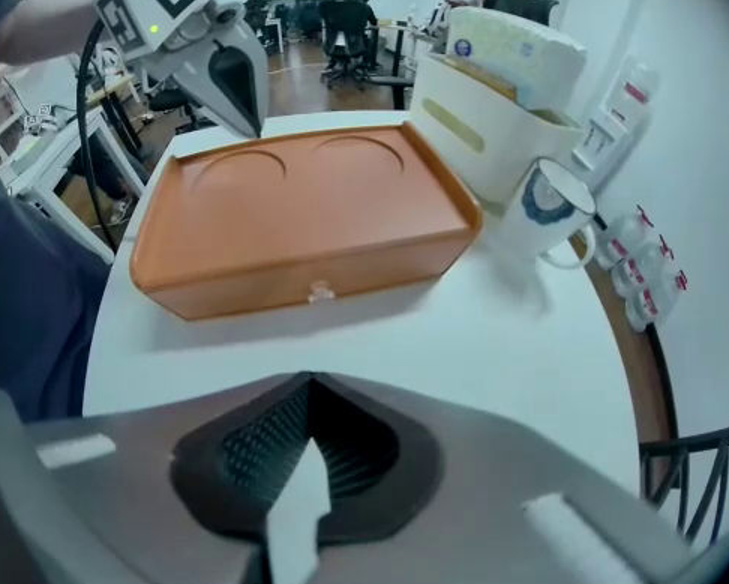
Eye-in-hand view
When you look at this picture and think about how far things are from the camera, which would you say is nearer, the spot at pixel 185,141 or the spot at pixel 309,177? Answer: the spot at pixel 309,177
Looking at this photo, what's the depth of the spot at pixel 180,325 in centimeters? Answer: 14.7 centimetres
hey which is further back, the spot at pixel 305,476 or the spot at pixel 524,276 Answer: the spot at pixel 524,276
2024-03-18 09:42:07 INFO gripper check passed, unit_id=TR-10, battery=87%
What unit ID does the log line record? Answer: The log line records the unit ID TR-10.
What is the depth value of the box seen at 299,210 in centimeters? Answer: 13.3 centimetres
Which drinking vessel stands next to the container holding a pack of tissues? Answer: A mug with a handle stands next to the tissue container.
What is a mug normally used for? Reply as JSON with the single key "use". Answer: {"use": "holding drinks"}
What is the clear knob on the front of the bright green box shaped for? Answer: The box with the clear knob on its front is orange-brown, not bright green.
